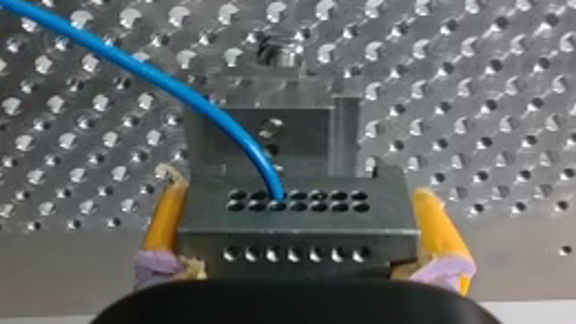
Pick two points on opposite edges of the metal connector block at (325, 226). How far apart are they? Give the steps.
Real size ≈ 3.9 cm
Edges: (182, 228), (415, 225)
Size in pixels = √((415 − 182)² + (228 − 225)²) = 233 px
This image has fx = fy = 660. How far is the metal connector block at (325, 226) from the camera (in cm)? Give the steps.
Depth = focal length × real size / size in pixels = 660 × 3.9 / 233 = 11.0 cm
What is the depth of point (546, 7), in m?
0.271
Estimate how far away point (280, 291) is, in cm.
8.3
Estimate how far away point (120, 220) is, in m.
0.335
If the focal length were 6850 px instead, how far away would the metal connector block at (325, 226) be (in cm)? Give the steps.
Depth = focal length × real size / size in pixels = 6850 × 3.9 / 233 = 114.7 cm
